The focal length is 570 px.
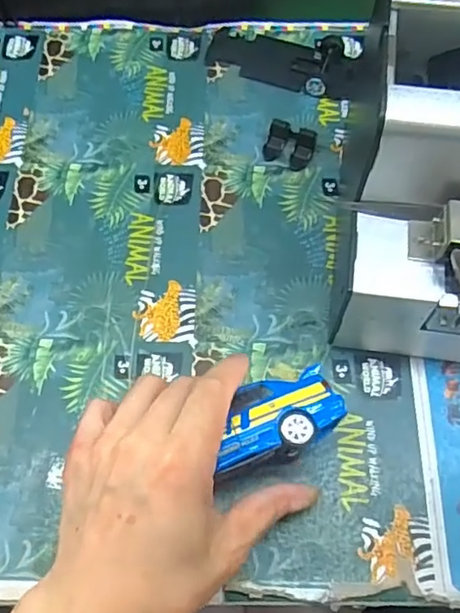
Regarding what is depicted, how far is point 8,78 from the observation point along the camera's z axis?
0.483 meters

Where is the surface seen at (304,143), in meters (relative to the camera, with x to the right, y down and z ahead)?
(0.057, -0.126, 0.445)

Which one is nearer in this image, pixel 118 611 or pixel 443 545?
pixel 118 611

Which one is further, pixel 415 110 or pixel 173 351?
pixel 173 351

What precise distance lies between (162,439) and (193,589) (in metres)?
0.068

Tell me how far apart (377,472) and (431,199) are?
162 millimetres

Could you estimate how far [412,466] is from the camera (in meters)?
0.342

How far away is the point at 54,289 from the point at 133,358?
0.078 m

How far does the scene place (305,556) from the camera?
1.053ft

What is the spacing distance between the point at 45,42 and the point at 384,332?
378 mm

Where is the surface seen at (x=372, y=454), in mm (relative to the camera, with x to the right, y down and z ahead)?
(87, 90, 346)

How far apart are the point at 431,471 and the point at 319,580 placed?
92 mm

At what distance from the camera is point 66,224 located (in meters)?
0.421

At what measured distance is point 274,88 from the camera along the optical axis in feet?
1.561

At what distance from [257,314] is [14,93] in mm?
281

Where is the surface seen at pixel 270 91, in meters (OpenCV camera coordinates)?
(0.033, -0.176, 0.475)

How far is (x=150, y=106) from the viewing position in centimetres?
46.7

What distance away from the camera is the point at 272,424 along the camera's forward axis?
11.88 inches

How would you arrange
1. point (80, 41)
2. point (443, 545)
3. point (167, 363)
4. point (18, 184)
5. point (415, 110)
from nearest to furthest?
point (415, 110)
point (443, 545)
point (167, 363)
point (18, 184)
point (80, 41)

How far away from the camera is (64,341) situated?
1.244 feet

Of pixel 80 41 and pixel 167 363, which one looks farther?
pixel 80 41

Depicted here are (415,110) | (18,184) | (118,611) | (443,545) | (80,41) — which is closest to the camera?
(118,611)

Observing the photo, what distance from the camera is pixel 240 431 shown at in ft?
0.983
